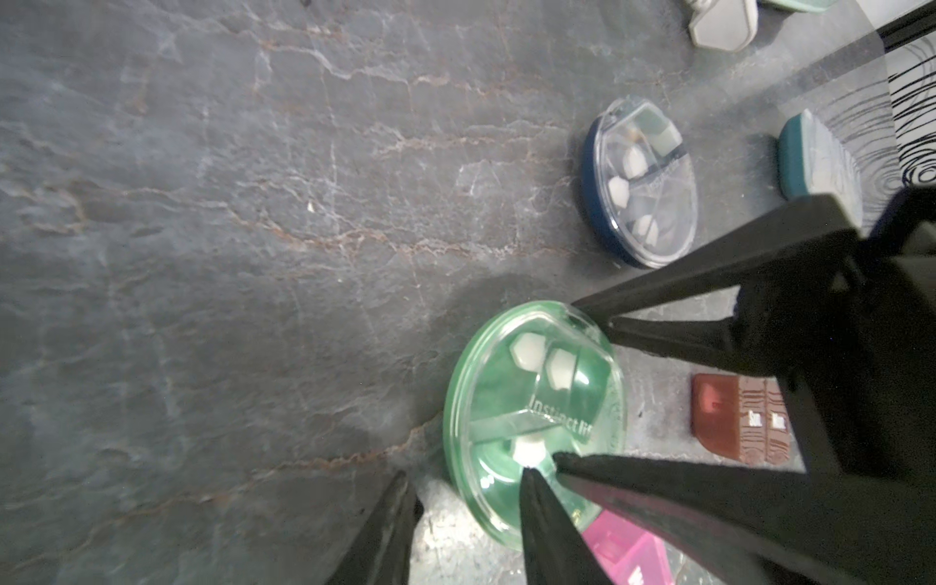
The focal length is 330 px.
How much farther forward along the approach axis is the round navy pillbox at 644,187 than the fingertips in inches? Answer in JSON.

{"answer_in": 3.8}

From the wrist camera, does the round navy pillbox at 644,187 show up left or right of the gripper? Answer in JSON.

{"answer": "right"}

